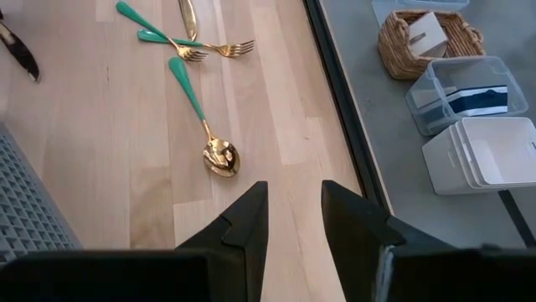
Would pulling the teal handle at <177, 66> to the right bring it closer to the centre of the photo?
Answer:
Yes
If x were measured leftward from the right edge, which of the teal handle at <177, 66> and the image centre would have the higher x, the object or the centre?
Answer:
The object
